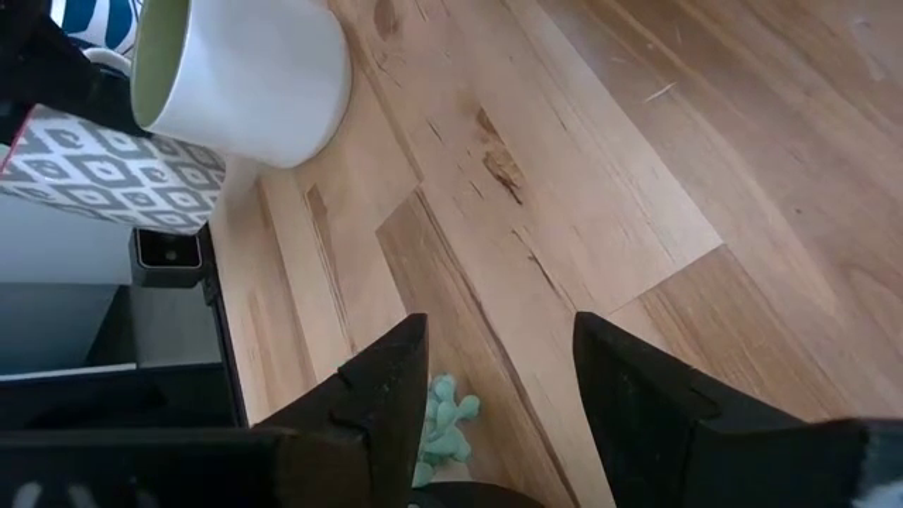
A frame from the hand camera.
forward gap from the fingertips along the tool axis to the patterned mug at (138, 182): 18.2 centimeters.
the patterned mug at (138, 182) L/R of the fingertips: Left.
